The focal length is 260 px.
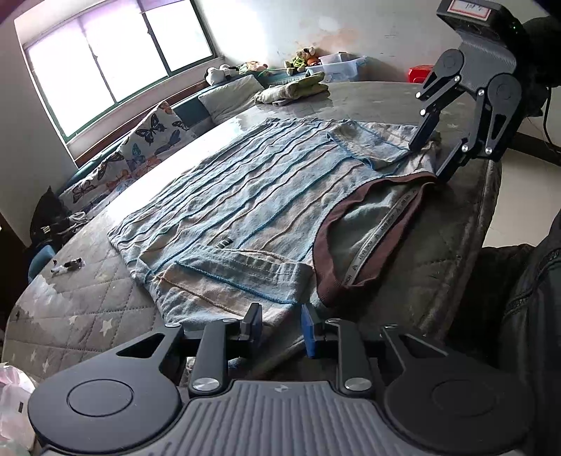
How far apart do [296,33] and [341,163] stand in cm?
230.8

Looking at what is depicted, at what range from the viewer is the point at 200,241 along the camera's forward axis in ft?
0.921

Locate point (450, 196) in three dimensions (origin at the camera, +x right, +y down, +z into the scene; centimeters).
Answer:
(16.5, -5.0, 21.8)

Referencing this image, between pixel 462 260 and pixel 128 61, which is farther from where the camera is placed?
pixel 128 61

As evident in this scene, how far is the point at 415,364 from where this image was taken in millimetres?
65

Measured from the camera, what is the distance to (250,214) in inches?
11.25

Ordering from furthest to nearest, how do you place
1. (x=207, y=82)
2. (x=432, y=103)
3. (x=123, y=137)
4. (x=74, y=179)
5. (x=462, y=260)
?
(x=207, y=82), (x=123, y=137), (x=74, y=179), (x=432, y=103), (x=462, y=260)

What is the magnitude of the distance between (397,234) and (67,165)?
2233 mm

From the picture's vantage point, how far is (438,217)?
0.671 feet

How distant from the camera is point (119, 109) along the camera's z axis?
1.970m

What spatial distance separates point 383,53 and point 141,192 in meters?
1.928

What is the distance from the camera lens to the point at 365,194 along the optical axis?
0.805ft

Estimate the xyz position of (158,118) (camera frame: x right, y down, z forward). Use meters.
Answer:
(-0.959, -0.977, 1.659)

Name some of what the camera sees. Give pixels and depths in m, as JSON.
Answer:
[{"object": "light blue striped T-shirt", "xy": [245, 196], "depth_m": 0.323}, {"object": "grey quilted mattress", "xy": [88, 316], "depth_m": 0.258}, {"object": "brown collar", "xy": [323, 253], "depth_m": 0.193}]

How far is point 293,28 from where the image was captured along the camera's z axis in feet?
5.659

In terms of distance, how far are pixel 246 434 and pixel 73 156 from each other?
9.182 feet

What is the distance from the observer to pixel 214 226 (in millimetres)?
297
